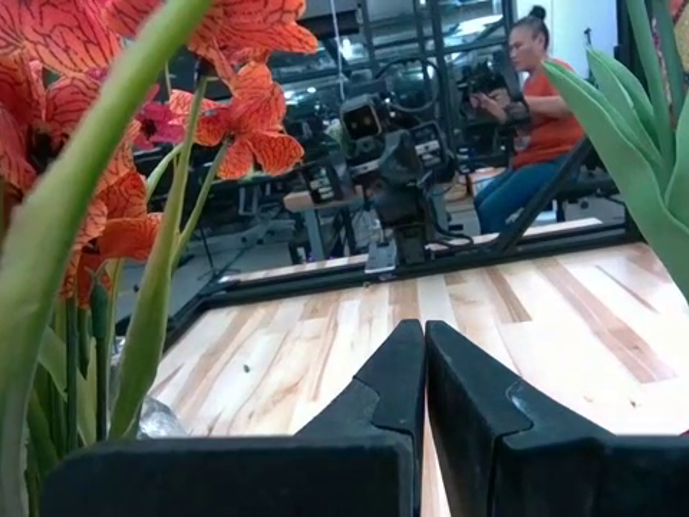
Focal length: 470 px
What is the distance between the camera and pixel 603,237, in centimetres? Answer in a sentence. Relative to the camera, pixel 603,237 sits at a depth of 71.6 centimetres.
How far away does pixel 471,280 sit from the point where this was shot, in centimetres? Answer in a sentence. The camera is separated from pixel 471,280 by 69.0 centimetres.
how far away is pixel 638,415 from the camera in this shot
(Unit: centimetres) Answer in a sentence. Seen from the camera, pixel 638,415 lies at a depth of 34.5 centimetres.
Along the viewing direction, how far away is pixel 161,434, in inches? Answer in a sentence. From where the picture was taken, pixel 161,434 is about 13.9 inches away.
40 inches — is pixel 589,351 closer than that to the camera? yes
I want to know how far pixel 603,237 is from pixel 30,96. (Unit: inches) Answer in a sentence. The distance from pixel 603,237 to pixel 30,96 is 31.1 inches.
